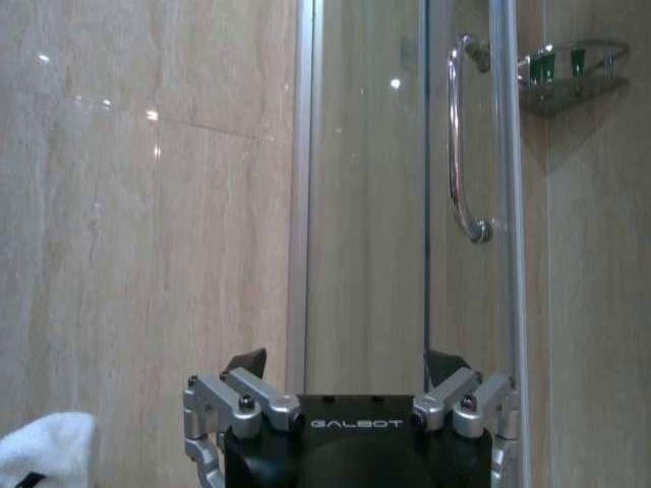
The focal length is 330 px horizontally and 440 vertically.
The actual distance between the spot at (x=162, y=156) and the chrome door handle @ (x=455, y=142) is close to 21.0in.
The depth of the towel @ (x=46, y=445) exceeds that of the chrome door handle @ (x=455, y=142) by 2.8in.
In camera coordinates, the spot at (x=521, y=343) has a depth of 12.1in.
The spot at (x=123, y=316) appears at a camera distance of 23.1in.
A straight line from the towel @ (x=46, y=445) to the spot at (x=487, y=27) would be 24.7in long.
